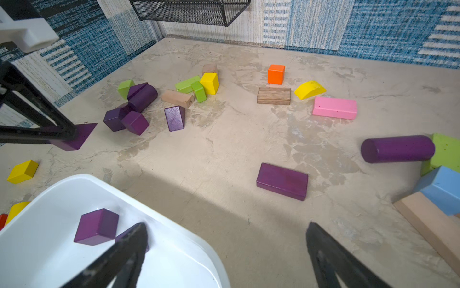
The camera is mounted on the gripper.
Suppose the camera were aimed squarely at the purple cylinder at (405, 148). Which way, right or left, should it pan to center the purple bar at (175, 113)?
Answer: left
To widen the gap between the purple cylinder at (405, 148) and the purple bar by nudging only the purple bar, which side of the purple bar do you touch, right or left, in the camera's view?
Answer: right
